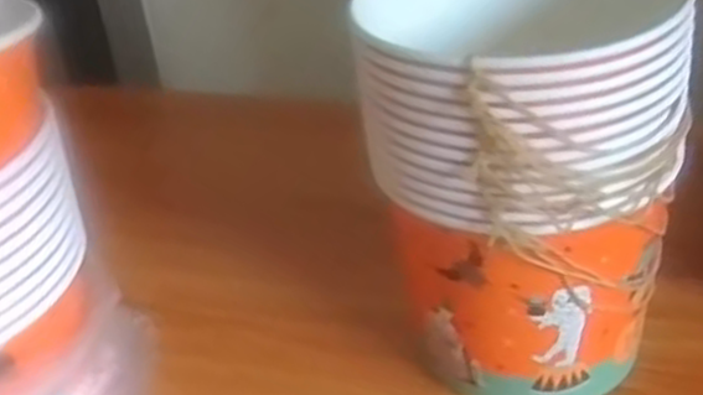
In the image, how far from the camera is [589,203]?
0.425 meters

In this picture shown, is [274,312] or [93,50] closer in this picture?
[274,312]

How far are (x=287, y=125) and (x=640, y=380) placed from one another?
442mm

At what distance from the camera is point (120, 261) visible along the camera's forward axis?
0.656 metres

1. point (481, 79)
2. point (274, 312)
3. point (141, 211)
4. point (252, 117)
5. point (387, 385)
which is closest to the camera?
point (481, 79)

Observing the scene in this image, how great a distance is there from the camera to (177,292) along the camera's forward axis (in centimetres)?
63.4

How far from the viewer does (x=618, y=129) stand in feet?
1.361

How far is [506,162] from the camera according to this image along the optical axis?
41.3 centimetres

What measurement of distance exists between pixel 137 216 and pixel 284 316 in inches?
7.11

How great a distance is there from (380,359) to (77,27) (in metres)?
0.747

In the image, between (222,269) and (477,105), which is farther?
(222,269)

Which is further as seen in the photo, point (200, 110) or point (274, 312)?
point (200, 110)

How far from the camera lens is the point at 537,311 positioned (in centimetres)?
47.0

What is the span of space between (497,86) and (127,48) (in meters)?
0.841

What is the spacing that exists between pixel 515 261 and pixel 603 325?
0.073 m

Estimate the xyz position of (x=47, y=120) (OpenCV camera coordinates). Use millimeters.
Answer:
(-137, -35, 428)

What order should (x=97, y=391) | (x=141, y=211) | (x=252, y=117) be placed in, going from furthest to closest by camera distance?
(x=252, y=117)
(x=141, y=211)
(x=97, y=391)

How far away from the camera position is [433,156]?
43.2 centimetres

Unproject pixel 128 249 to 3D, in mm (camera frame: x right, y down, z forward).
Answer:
(-159, 37, 674)

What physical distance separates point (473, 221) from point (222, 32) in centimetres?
81.1

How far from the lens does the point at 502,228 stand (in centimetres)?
42.8

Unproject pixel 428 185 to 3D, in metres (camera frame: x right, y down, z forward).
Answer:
(0.036, -0.006, 0.439)

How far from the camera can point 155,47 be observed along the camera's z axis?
1185mm
